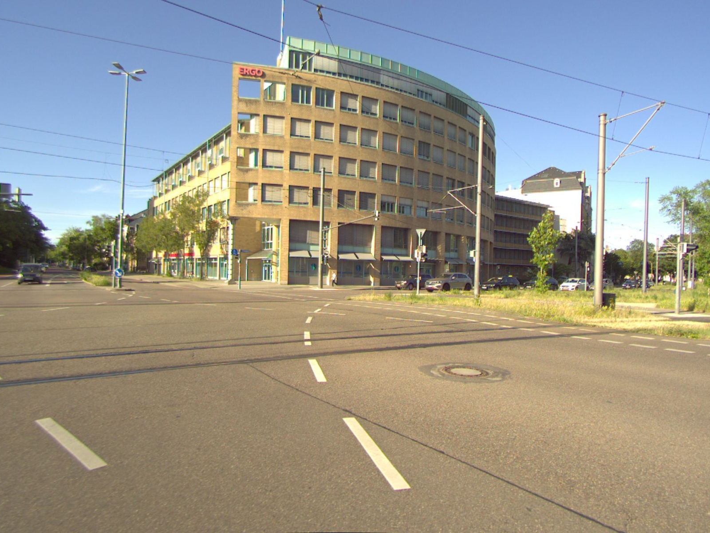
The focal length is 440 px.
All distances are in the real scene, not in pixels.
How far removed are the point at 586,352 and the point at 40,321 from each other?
11731 millimetres

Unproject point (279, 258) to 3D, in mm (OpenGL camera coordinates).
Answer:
(-8122, 798, -46592)

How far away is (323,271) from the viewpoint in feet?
161

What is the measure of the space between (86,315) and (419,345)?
908cm

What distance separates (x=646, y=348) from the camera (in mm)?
9138

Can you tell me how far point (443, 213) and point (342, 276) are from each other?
17.6 metres

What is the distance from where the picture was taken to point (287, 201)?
154 feet

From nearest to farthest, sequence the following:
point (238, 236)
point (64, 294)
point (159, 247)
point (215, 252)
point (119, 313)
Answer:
point (119, 313), point (64, 294), point (238, 236), point (215, 252), point (159, 247)

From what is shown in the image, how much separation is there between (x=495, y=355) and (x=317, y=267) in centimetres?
3637

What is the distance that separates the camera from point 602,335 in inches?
437

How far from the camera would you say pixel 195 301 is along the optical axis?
56.7 feet

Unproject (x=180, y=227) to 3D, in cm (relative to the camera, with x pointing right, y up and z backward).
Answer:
(-2466, 532, -6093)

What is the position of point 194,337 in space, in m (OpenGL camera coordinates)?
(-3.20, -1.36, -8.55)

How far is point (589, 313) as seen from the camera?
1557cm

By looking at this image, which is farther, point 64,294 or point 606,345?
point 64,294

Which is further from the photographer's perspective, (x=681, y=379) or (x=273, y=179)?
(x=273, y=179)

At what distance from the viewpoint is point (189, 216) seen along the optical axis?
2093 inches

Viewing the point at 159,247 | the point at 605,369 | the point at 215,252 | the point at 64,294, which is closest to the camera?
the point at 605,369

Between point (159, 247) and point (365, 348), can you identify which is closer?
point (365, 348)

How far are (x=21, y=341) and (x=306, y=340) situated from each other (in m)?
5.01

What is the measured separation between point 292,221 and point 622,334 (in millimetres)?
39302

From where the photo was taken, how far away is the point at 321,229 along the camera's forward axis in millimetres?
43997

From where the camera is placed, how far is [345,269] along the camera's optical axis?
5025cm
